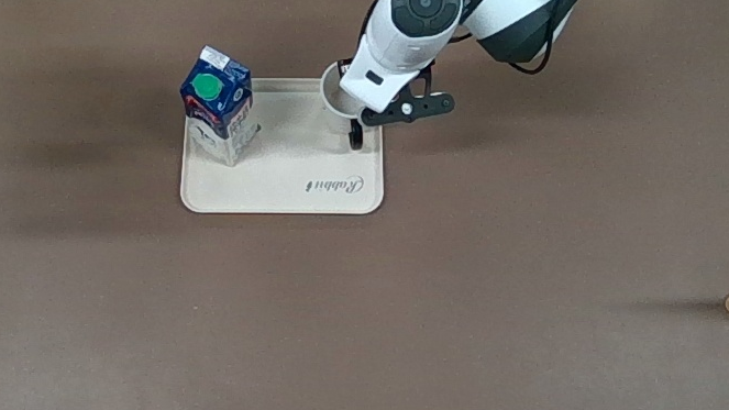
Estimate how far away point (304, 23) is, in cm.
120.5
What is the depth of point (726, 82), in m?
1.155
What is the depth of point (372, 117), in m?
0.886
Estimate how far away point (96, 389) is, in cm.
100.8
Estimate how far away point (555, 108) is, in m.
1.141
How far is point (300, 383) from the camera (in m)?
1.005
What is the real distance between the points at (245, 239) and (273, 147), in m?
0.148
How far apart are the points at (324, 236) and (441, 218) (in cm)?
17.6
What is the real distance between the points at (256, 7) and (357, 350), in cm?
57.4
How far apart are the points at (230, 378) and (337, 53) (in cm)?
53.0
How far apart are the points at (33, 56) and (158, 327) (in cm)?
49.3
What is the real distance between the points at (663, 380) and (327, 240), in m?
0.499
